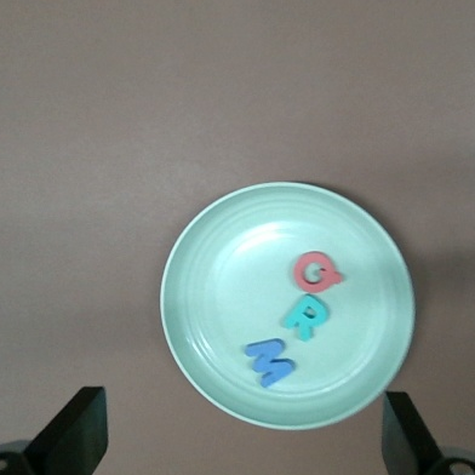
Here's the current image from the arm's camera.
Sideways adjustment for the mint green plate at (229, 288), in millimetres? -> Left 28 millimetres.
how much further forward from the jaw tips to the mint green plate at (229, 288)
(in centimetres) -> Approx. 23.1 centimetres.
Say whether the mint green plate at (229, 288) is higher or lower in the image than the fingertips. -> Higher.
